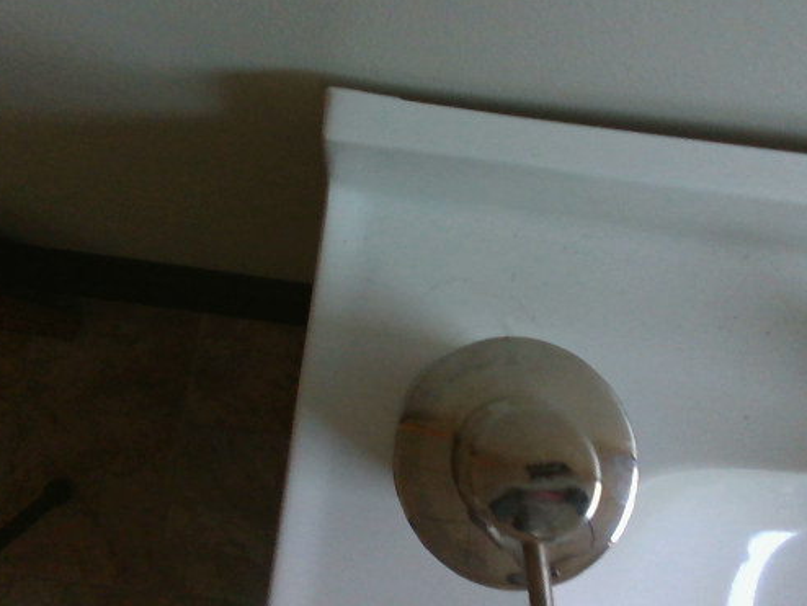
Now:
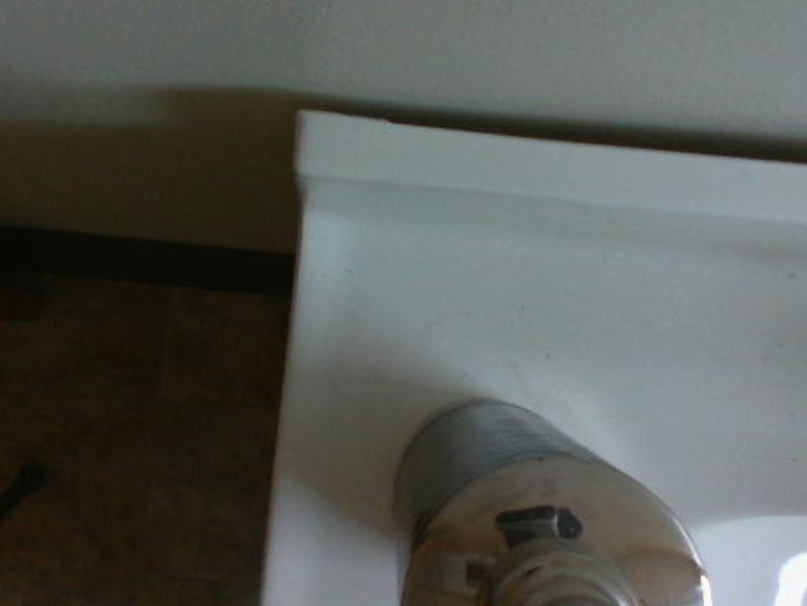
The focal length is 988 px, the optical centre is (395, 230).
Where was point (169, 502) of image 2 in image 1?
[187, 521]
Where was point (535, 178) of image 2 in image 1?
[520, 151]
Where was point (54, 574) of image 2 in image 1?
[73, 587]
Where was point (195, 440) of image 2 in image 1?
[215, 462]
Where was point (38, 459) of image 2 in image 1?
[65, 474]
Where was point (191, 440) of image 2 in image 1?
[212, 462]
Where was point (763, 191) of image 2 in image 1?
[714, 170]
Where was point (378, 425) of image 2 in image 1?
[382, 368]
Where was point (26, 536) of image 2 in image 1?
[49, 548]
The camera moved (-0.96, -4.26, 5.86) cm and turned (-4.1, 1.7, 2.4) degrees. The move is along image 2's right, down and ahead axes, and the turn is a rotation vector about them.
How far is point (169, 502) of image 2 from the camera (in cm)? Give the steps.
Match in image 1: (187, 521)
Lens distortion: small
With the camera's turn undone = (187, 521) rotated by (4.1, -1.7, -2.4) degrees = (171, 456)
Parallax in y = 456 - 502 = -46 px
Pixels from centre = 456 - 230 = 226 px
Depth = (focal length · move down - pixels from centre · move ahead) / parallax = (988 · (-4.26) - 226 · 5.86) / (-46) = (-4208.88 - 1324.36) / (-46) = -5533.24 / (-46) = 120.3 cm
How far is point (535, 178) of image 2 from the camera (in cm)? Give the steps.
Match in image 1: (520, 151)
Lens distortion: small
With the camera's turn undone = (520, 151) rotated by (4.1, -1.7, -2.4) degrees = (486, 75)
Parallax in y = 75 - 178 = -103 px
Pixels from centre = 75 - 230 = -155 px
Depth = (focal length · move down - pixels from centre · move ahead) / parallax = (988 · (-4.26) - (-155) · 5.86) / (-103) = (-4208.88 - (-908.3)) / (-103) = -3300.58 / (-103) = 32.0 cm
